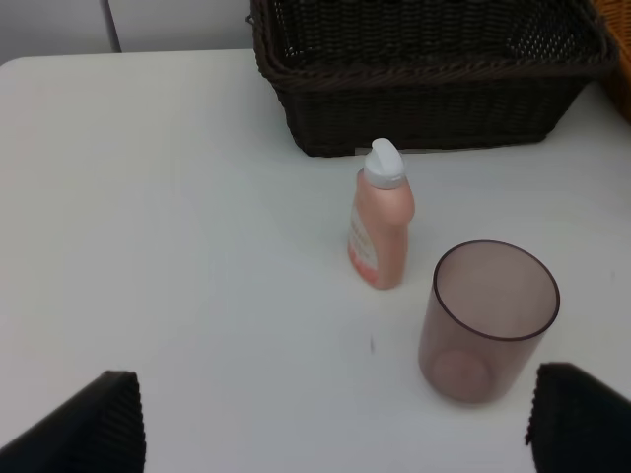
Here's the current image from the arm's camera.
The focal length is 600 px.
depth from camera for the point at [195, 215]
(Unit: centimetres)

51.2 cm

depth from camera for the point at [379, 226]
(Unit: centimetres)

41.6 cm

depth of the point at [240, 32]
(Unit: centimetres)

68.4 cm

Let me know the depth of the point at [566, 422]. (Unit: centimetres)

10.2 cm

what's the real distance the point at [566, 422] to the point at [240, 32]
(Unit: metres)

0.651 m

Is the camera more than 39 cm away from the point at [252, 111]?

Yes

